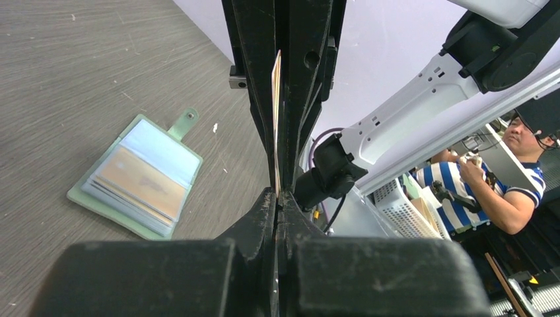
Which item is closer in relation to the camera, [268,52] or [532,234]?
[268,52]

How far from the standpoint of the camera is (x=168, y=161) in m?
0.358

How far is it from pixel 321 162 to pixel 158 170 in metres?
0.268

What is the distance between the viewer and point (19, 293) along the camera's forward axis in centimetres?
19.7

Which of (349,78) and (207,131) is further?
(349,78)

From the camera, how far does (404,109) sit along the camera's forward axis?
413mm

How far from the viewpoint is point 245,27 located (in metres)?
0.150

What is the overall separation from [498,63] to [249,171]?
0.379 m

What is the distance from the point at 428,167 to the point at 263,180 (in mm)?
1420

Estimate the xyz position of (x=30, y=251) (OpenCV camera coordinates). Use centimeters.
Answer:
(-18.9, 6.9, 21.4)

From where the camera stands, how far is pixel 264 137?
0.202 meters

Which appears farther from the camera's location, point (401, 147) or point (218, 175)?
point (401, 147)

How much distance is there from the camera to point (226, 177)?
0.442 metres

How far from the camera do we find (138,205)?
0.282m

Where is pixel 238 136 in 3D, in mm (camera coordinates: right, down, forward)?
(-77, -45, 538)

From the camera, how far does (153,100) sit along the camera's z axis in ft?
1.367

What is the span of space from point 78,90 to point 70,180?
0.411 ft
